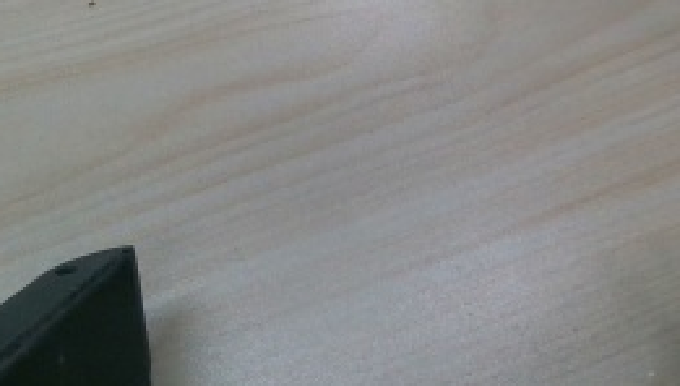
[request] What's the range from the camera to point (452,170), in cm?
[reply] 13.8
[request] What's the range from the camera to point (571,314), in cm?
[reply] 11.9
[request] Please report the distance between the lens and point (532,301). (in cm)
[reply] 12.1
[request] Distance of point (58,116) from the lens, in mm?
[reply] 146
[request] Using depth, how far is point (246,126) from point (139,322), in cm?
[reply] 6.7
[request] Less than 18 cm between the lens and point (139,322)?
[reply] yes
